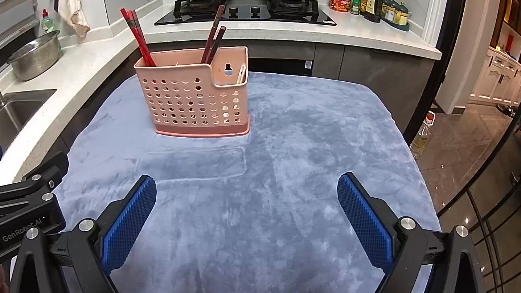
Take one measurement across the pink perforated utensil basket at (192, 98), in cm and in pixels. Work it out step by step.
Actual size: about 15.8 cm
Opposite edges: (190, 49), (194, 136)
Size in pixels = sqrt((194 - 190)^2 + (136 - 49)^2) = 87 px
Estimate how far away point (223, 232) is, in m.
0.262
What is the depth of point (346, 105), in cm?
46.4
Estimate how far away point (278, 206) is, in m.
0.288
